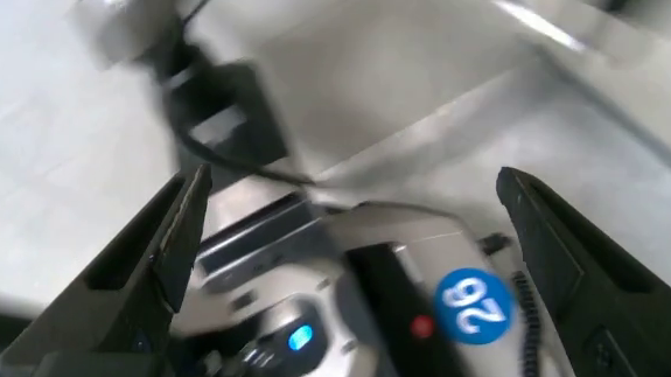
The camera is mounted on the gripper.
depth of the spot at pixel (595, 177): 726 millimeters
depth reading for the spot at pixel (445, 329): 522 millimeters
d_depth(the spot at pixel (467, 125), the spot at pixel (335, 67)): 143 millimeters
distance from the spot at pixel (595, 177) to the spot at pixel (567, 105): 171 millimeters
